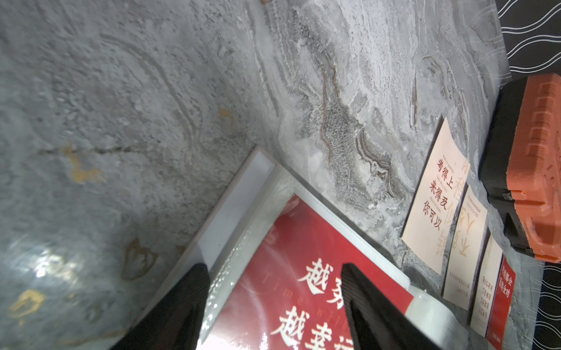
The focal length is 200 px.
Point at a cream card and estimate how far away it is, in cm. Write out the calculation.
Location: (443, 179)
Opposite edges: (420, 258), (452, 139)
Span in the image = sqrt((452 - 420)^2 + (258 - 139)^2) = 123 px
True span: about 14.2 cm
Depth = focal length * true span / span in the image = 200 * 14.2 / 123 = 23.1 cm
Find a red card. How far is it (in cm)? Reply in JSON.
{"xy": [507, 277], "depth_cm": 38.2}
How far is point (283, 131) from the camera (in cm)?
12.1
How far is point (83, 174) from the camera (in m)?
0.076
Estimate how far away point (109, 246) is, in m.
0.081
